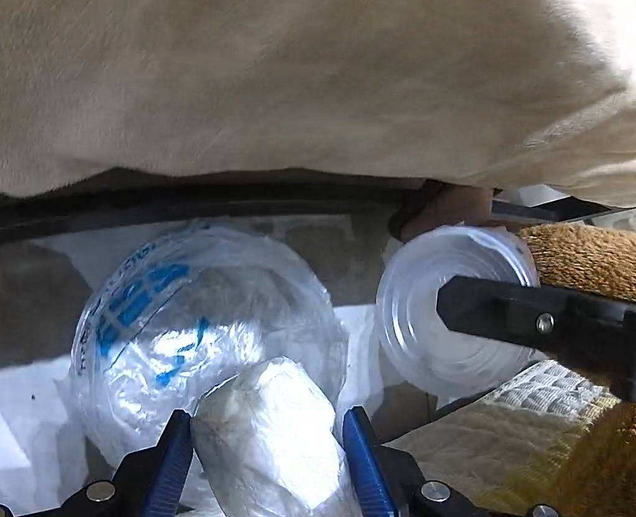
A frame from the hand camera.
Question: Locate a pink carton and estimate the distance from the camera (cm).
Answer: pink carton not visible

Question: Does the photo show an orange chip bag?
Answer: no

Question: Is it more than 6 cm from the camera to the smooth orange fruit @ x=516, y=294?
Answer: not in the image

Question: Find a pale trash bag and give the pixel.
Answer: x=274, y=460

